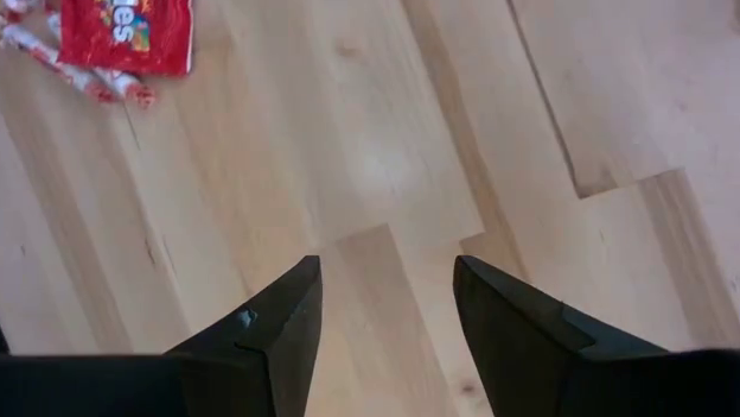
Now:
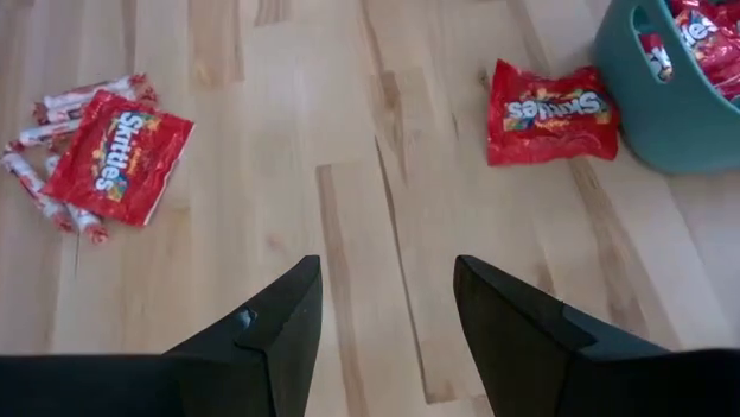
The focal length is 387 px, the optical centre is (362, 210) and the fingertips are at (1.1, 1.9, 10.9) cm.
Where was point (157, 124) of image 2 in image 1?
out of view
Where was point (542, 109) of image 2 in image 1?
out of view
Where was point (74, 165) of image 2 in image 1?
[79, 17]
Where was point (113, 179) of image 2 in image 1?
[130, 25]
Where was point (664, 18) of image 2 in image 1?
out of view
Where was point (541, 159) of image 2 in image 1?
out of view
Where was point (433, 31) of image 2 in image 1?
out of view
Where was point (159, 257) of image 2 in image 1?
[218, 104]
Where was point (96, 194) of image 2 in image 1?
[120, 48]
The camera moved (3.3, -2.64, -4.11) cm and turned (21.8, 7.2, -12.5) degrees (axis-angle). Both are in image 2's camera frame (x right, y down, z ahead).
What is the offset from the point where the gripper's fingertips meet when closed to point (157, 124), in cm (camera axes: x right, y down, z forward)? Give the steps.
In image 1: out of view, so can't triangulate
Depth ~ 27.3 cm
Right of the camera ~ -14.7 cm
Down from the camera ~ -6.1 cm
From the fingertips = (right, down, depth) - fingertips = (-14.7, -6.1, 27.3) - (1.1, 1.9, 10.9) = (-15.8, -8.0, 16.4) cm
Would the fingertips close on that exact spot? no
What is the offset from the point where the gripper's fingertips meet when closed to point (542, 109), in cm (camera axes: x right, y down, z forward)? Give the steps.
In image 1: out of view, so can't triangulate
Depth ~ 25.2 cm
Right of the camera = (x - centre x) * depth / focal length = (542 - 362) * 25.2 / 387 = 11.7 cm
Down from the camera = (y - centre y) * depth / focal length = (109 - 210) * 25.2 / 387 = -6.6 cm
From the fingertips = (right, down, depth) - fingertips = (11.7, -6.6, 25.2) - (1.1, 1.9, 10.9) = (10.6, -8.5, 14.3) cm
Would the fingertips close on that exact spot? no
